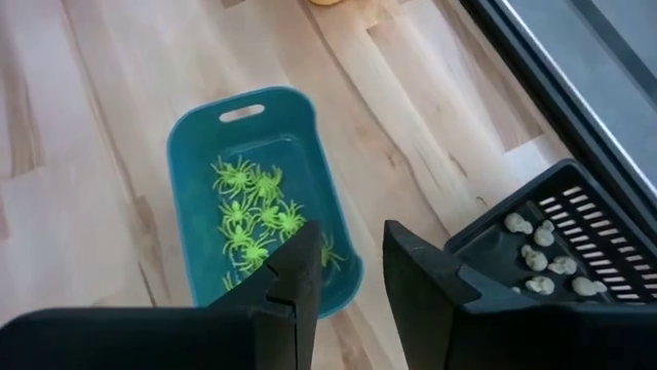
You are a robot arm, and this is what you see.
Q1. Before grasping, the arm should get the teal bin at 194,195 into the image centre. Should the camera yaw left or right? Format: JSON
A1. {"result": "left"}

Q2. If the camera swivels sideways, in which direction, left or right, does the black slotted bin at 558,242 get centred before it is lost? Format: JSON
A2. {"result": "right"}

